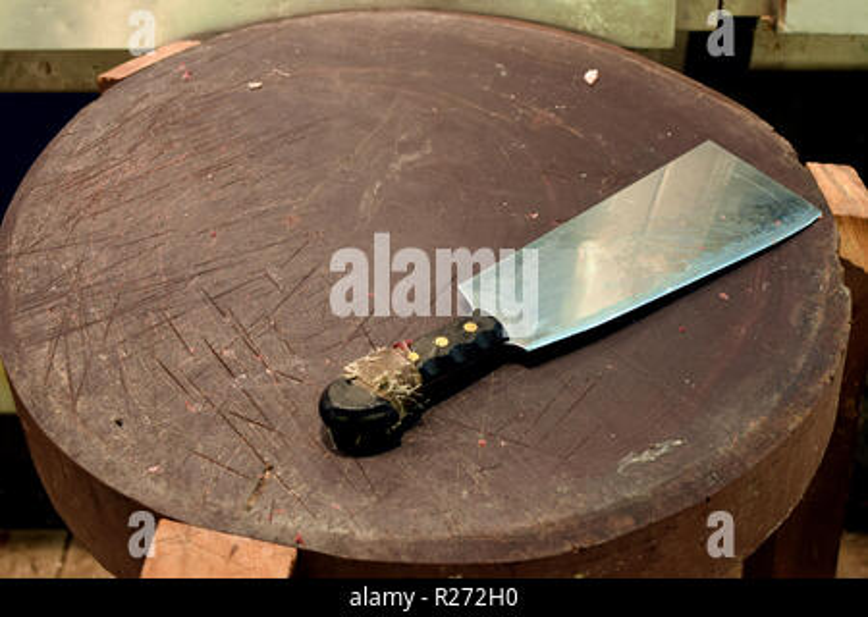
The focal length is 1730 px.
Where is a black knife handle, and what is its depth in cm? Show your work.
Pixel: (407, 382)
Endpoints: (328, 429), (502, 326)
Size in the image = sqrt((502 - 328)^2 + (429 - 326)^2) = 202 px
Actual size: about 12.3 cm
Depth = focal length * actual size / size in the image = 1730 * 12.3 / 202 = 105.3 cm
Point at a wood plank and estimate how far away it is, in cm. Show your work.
Pixel: (215, 556)
Endpoints: (155, 550), (294, 562)
Size in the image = sqrt((294 - 155)^2 + (562 - 550)^2) = 140 px
Actual size: about 8.1 cm
Depth = focal length * actual size / size in the image = 1730 * 8.1 / 140 = 100.1 cm
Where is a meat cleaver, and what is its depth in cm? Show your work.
Pixel: (571, 288)
Endpoints: (325, 423), (772, 180)
Size in the image = sqrt((772 - 325)^2 + (423 - 180)^2) = 509 px
Actual size: about 33.3 cm
Depth = focal length * actual size / size in the image = 1730 * 33.3 / 509 = 113.2 cm
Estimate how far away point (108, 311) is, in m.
1.136
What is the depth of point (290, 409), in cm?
107.4
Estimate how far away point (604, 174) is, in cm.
123.5
